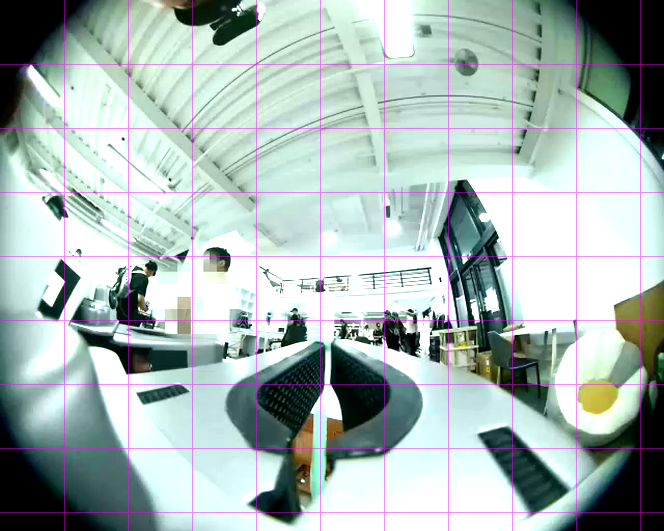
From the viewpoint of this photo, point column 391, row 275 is 654 centimeters away.
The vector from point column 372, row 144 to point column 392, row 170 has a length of 34 centimeters.
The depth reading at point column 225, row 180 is 164 centimeters.
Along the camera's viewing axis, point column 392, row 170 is 140 centimeters out.
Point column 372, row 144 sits 122 centimeters from the camera.
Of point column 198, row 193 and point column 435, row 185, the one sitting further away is point column 435, row 185.
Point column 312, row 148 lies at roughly 139 centimeters from the camera.
